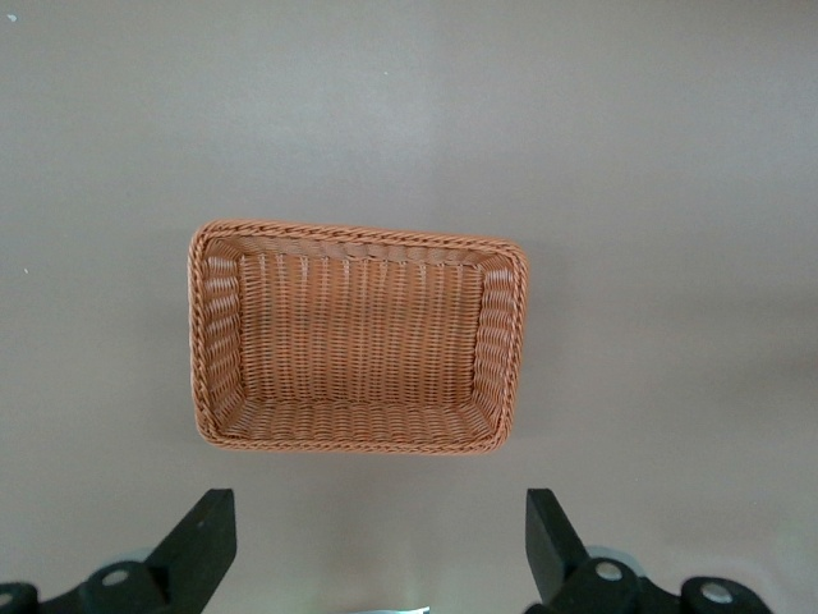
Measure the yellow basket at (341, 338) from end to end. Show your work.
Physical size ≈ 34.1 cm
Edges: (190, 333), (520, 340)
Size in pixels = √((520 − 190)² + (340 − 333)²) = 330 px
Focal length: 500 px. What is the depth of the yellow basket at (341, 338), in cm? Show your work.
Distance = focal length × physical size / size in pixels = 500 × 34.1 / 330 = 51.7 cm
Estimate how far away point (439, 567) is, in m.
0.655
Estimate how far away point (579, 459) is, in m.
0.644
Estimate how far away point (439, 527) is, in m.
0.642
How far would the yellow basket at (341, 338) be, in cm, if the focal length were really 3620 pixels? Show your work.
Distance = focal length × physical size / size in pixels = 3620 × 34.1 / 330 = 374.1 cm
